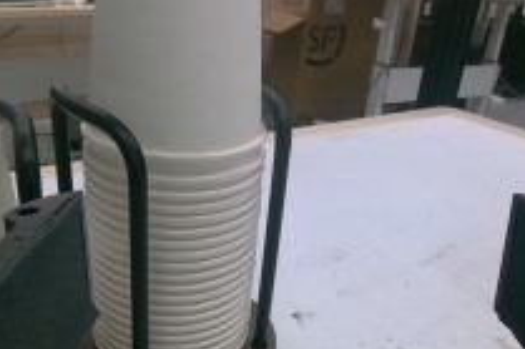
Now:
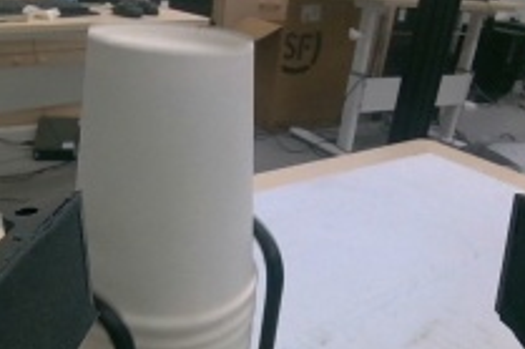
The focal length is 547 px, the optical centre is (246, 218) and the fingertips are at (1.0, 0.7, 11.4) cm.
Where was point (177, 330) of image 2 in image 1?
[186, 166]
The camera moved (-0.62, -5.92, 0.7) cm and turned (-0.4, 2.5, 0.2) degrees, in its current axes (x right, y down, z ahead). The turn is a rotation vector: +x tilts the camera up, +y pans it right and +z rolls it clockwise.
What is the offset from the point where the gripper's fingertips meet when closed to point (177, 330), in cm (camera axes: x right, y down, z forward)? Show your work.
In image 1: (186, 166)
Lens distortion: small
Without the rotation = (186, 166) rotated by (0.4, -2.5, -0.2) degrees = (161, 162)
Shift in y = 162 - 330 = -168 px
Pixels from centre = 162 - 218 = -56 px
Depth = (focal length × move down - pixels from centre × move ahead) / shift = (547 × (-5.92) - (-56) × 0.7) / (-168) = (-3238.24 - (-39.2)) / (-168) = -3199.04 / (-168) = 19.0 cm
Right of the camera = (x - centre x) × depth / focal length = (177 - 246) × 19.0 / 547 = -2.4 cm
Down from the camera = (y - centre y) × depth / focal length = (330 - 218) × 19.0 / 547 = 3.9 cm
Offset = (right, down, depth) - fingertips = (-2.4, 3.9, 19.0) - (1.0, 0.7, 11.4) = (-3.4, 3.2, 7.6) cm
Between the fingers? no
